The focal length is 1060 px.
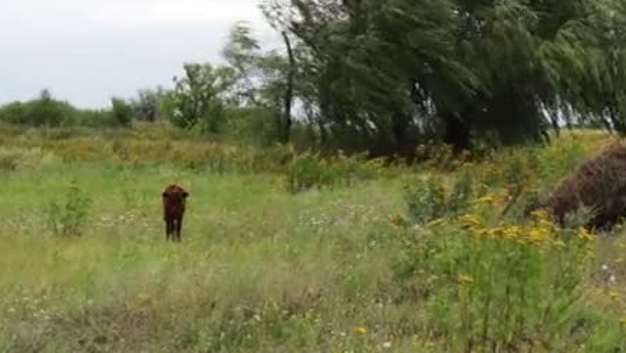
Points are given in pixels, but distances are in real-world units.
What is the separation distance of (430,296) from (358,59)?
22374mm

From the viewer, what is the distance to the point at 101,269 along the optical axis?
24.8 ft

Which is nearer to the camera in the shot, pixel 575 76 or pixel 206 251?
pixel 206 251

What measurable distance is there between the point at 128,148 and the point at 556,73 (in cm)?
1490

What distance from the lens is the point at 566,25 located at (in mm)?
29001

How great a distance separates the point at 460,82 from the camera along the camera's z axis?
2856 cm

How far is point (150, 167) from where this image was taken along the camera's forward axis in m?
25.5

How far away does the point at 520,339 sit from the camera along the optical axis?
14.6 ft

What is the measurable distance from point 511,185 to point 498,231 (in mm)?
7931

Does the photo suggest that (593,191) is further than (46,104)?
No

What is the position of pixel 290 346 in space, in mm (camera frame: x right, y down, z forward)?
(-115, 883, 5524)

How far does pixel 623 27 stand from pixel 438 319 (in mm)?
26121

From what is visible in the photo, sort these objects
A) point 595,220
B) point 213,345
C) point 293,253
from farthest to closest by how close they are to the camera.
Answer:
point 595,220 > point 293,253 > point 213,345

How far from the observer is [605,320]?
5.66 m

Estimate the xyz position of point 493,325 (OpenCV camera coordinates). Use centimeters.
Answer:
(77, 63, 452)

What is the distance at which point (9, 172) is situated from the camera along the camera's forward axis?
82.5 feet

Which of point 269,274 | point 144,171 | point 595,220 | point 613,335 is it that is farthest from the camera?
point 144,171

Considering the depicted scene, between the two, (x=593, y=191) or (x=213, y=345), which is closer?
(x=213, y=345)

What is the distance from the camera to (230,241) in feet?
31.5

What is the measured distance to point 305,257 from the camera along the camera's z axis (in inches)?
315

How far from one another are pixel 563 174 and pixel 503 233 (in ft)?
28.9

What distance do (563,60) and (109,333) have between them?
2398cm

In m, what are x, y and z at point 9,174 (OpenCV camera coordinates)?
(-6.95, -0.05, 24.29)
